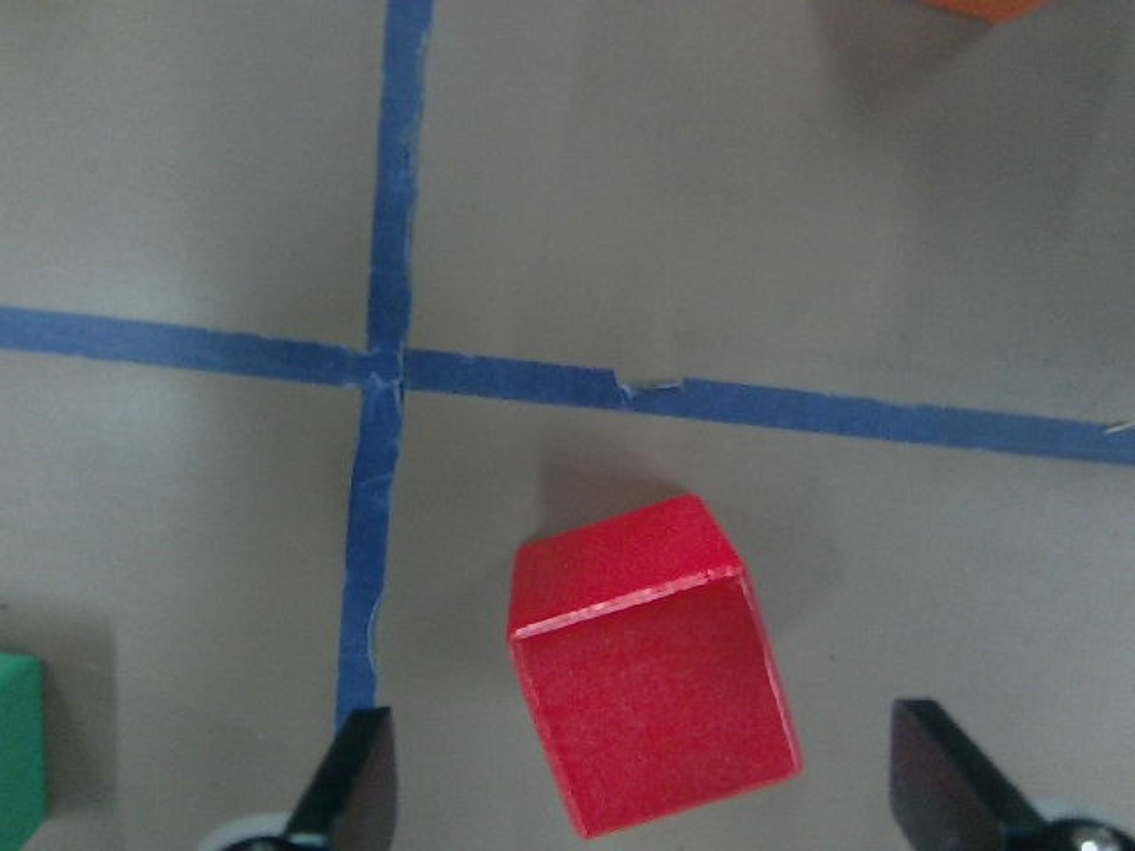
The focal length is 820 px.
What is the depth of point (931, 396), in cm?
20.6
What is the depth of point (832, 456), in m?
0.208
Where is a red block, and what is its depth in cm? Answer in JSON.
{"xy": [641, 648], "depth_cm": 15.9}
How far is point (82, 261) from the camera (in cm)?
19.2
